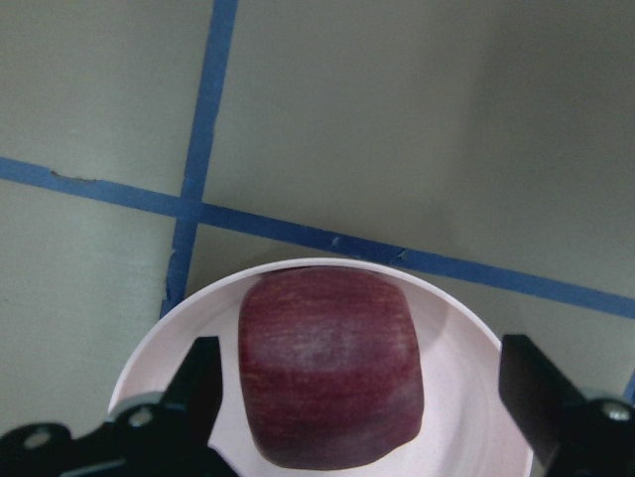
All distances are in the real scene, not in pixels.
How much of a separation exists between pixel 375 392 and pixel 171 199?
0.125 metres

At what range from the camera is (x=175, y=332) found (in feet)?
0.677

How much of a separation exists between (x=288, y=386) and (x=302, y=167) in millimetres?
98

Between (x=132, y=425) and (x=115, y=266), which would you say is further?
(x=115, y=266)

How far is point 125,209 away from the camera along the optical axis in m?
0.212

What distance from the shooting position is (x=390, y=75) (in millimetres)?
199

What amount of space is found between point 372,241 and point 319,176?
3.9cm

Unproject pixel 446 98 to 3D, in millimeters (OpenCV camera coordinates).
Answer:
(53, -60, 202)

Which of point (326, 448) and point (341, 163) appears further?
point (341, 163)

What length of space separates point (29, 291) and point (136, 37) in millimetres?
129

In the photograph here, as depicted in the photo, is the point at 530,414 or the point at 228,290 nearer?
the point at 530,414

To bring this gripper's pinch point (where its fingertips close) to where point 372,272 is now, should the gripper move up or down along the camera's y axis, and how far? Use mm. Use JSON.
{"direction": "up", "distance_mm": 24}

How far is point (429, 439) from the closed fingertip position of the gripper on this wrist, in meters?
0.114

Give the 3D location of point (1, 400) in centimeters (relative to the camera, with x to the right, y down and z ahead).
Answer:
(-16.6, 8.4, 23.6)

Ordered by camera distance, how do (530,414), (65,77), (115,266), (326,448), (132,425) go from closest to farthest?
(132,425) < (530,414) < (326,448) < (65,77) < (115,266)

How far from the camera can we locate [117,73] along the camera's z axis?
0.197 m

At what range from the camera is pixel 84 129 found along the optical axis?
203mm

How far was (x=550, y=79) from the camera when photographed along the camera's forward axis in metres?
0.201

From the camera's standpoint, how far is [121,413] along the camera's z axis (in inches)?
3.89

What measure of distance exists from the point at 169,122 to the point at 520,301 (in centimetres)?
18.4

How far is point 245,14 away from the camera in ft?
0.631

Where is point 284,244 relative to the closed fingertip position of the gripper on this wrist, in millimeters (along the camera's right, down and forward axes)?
(-31, -35, 58)

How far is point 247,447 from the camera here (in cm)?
24.1

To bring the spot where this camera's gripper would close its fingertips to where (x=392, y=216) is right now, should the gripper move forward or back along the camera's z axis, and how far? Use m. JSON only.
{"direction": "forward", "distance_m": 0.055}

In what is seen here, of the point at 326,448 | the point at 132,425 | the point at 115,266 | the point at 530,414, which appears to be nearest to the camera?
the point at 132,425

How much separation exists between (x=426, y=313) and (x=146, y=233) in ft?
0.438

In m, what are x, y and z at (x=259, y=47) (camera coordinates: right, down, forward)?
(-0.028, -0.080, 0.196)
